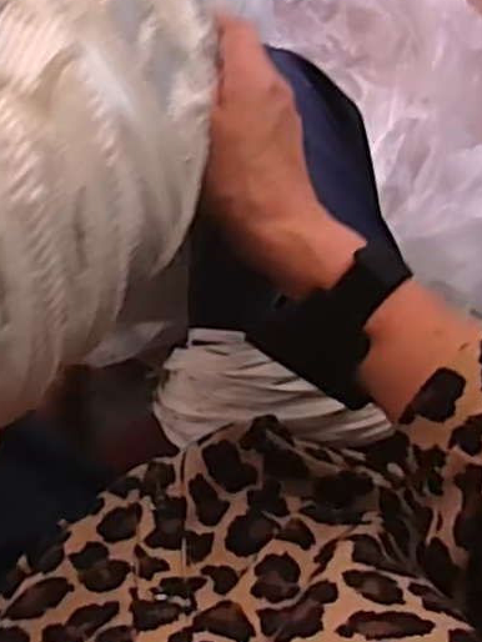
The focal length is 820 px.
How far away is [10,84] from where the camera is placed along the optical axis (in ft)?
0.829

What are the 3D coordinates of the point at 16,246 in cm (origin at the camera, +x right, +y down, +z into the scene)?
(-6.6, -2.2, 23.7)

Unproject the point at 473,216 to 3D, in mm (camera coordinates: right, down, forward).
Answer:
(235, -105, 844)

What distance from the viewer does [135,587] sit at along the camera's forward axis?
368mm

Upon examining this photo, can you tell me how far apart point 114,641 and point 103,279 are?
0.156 metres

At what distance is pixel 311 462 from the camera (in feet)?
1.477

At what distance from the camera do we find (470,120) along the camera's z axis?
2.898 feet

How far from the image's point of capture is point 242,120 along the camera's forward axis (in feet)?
1.188

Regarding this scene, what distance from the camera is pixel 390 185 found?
2.830 ft

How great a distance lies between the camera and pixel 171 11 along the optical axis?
32.6 centimetres

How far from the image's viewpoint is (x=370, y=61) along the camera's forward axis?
3.002ft

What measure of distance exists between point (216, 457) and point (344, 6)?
0.635 meters

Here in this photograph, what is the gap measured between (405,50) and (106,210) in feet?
2.319

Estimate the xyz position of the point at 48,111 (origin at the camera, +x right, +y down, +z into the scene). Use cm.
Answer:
(-6.1, -6.5, 25.6)

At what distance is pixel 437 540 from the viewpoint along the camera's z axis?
348 millimetres
